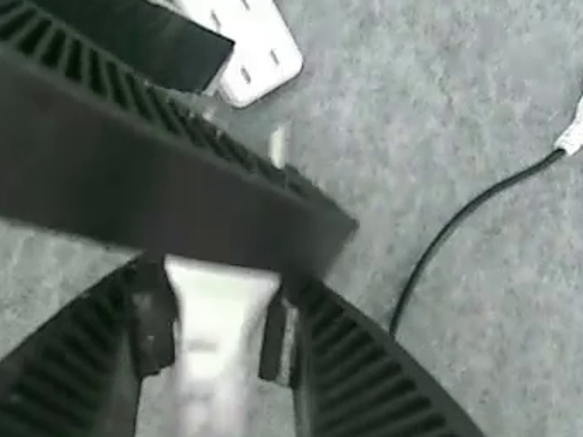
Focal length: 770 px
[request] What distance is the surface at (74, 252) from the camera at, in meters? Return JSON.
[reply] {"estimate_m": 0.276}
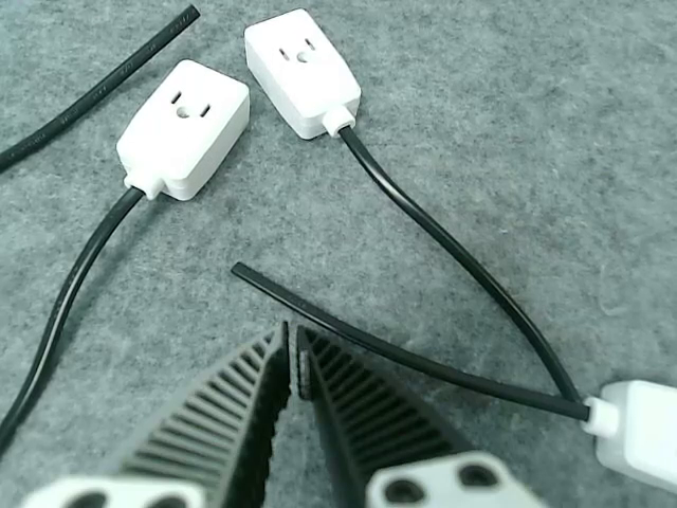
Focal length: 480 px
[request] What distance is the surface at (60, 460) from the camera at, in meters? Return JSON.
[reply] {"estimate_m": 0.141}
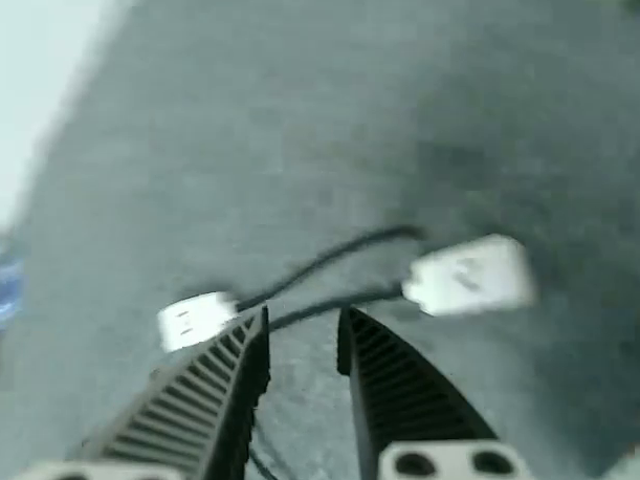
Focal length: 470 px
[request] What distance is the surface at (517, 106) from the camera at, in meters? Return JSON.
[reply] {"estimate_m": 0.239}
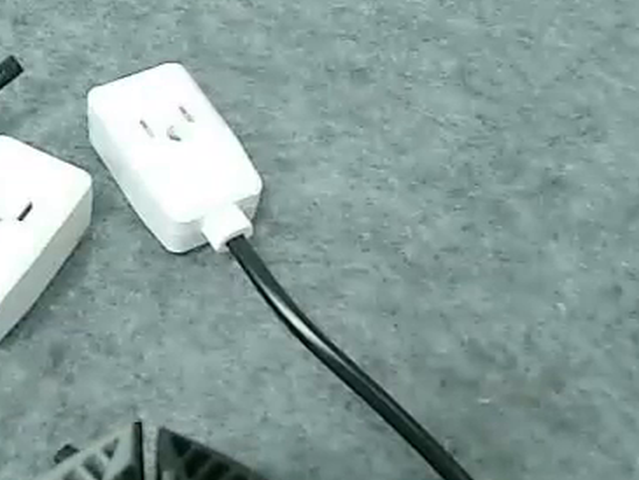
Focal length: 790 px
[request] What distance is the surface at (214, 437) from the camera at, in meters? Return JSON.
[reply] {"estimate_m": 0.179}
